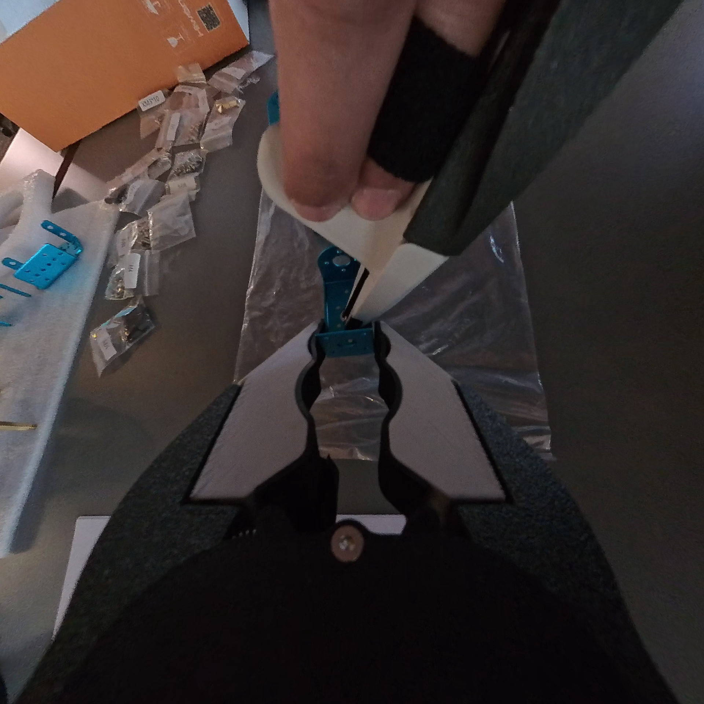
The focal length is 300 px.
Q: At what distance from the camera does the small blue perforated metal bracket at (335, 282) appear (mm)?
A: 151
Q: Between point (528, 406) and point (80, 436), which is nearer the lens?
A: point (528, 406)
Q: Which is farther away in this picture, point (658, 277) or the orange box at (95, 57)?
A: orange box at (95, 57)
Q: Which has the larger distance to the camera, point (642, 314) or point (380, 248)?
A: point (642, 314)
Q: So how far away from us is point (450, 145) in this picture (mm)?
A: 62
